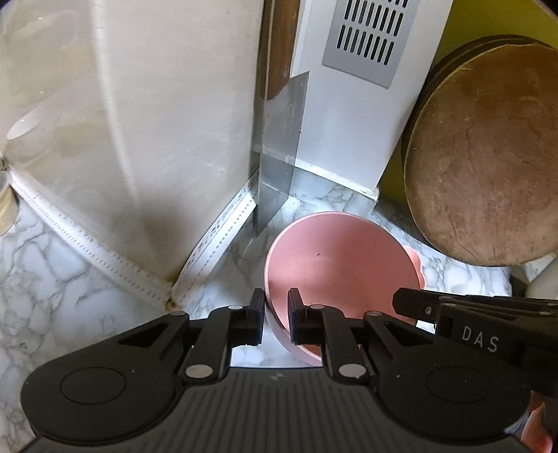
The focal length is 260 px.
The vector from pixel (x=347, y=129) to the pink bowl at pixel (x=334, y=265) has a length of 0.181 m.
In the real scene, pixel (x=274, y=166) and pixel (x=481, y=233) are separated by 0.324 m, point to point.
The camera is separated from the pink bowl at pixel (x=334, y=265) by 0.214 m.
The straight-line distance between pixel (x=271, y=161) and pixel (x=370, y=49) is 0.170 m.
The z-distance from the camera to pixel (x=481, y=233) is 0.307 m.
